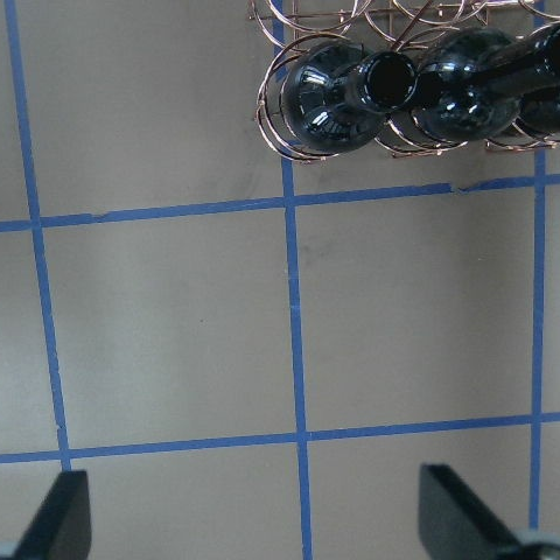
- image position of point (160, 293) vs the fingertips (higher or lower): Higher.
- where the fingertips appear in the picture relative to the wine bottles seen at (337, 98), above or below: Below.
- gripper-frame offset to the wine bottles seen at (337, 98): 6.3 centimetres to the right / 14.6 centimetres up / 17.7 centimetres forward.
